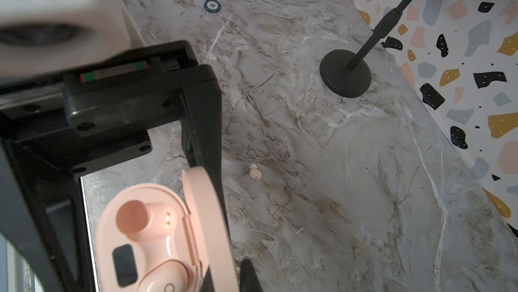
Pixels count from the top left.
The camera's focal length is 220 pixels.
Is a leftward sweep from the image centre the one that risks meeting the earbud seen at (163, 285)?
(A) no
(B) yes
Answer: B
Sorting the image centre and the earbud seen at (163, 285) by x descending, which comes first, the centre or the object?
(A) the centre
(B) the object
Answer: A
